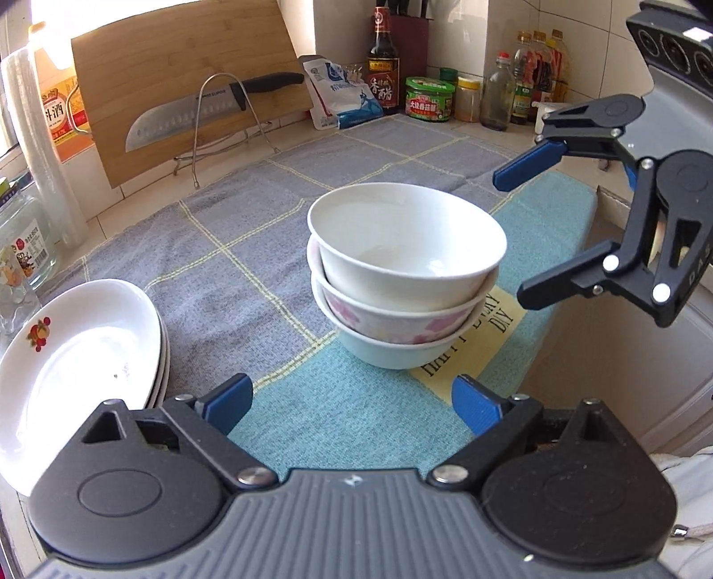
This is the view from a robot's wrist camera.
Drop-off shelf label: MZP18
**Question:** Estimate how far from the lens pixel (84, 391) is. I need it in cm.
**Answer:** 18.7

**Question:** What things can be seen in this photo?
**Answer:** There are stacked bowls, white plates, a knife, a cutting board, a metal rack, several bottles, a green can, a cloth on the counter and black gripper parts with blue pads.

**Question:** Judging from the image, how far is pixel (509, 248) from the grey-and-teal checked cloth at (250, 249) (cm)?
**Answer:** 25.8

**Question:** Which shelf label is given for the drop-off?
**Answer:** The drop-off shelf label is MZP18.

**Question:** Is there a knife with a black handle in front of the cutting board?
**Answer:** Yes, there is.

**Question:** In this picture, how far from the camera is the grey-and-teal checked cloth at (250, 249) (cm)?
**Answer:** 31.1

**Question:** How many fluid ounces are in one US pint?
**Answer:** There are 16 US fluid ounces in one US pint.

**Question:** Find the distance between pixel (508, 57) and pixel (84, 391). I need it in cm.
**Answer:** 81.3

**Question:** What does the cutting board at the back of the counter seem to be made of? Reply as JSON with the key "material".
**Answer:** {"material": "wood"}

